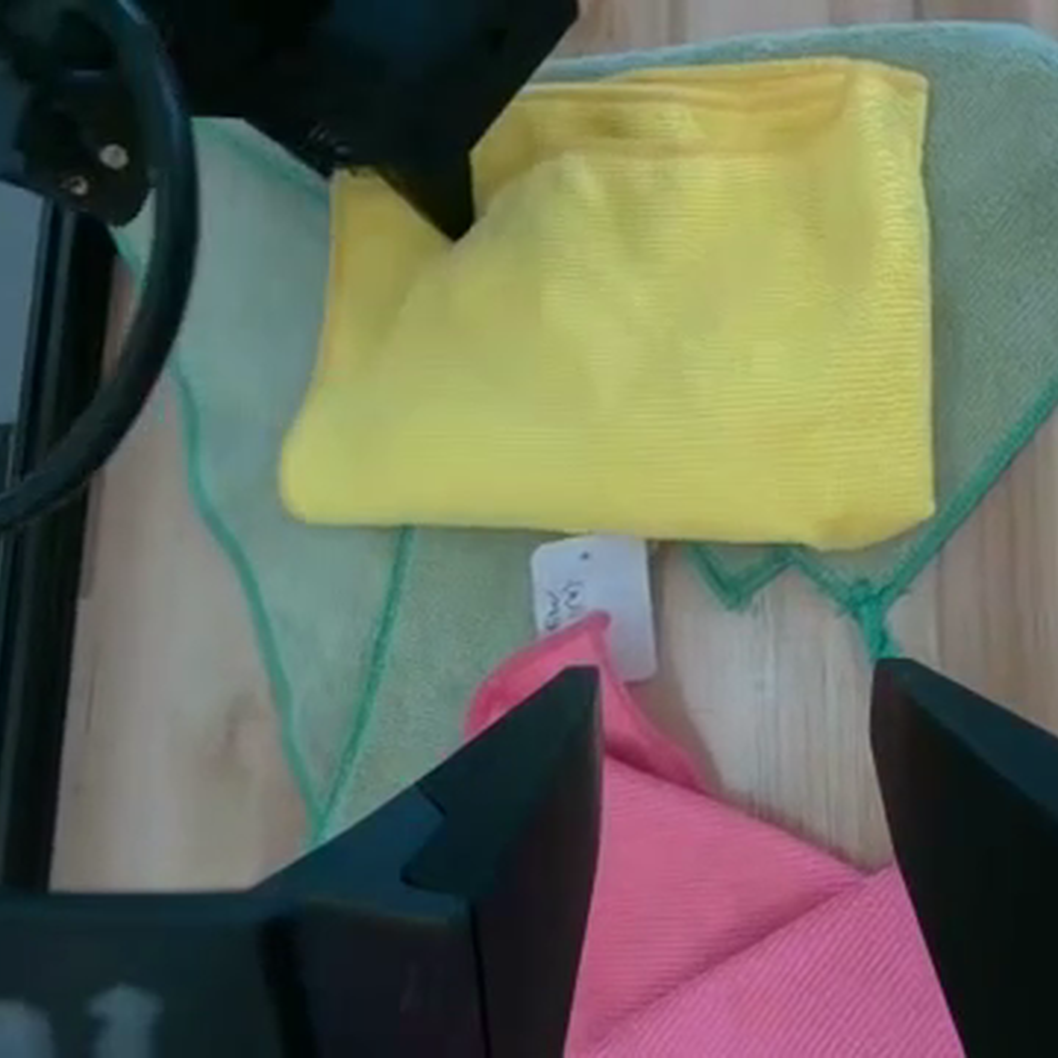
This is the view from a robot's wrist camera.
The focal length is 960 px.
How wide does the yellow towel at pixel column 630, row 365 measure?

190 millimeters.

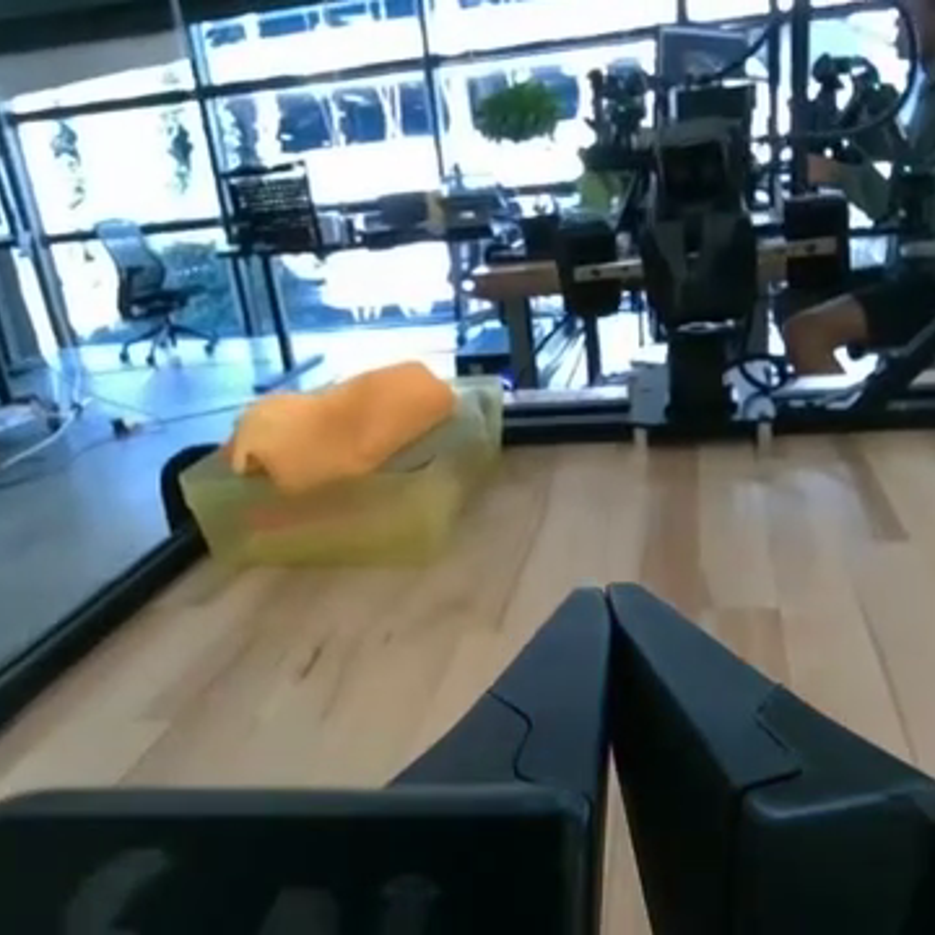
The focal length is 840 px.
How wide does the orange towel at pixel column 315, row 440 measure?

65 millimeters.

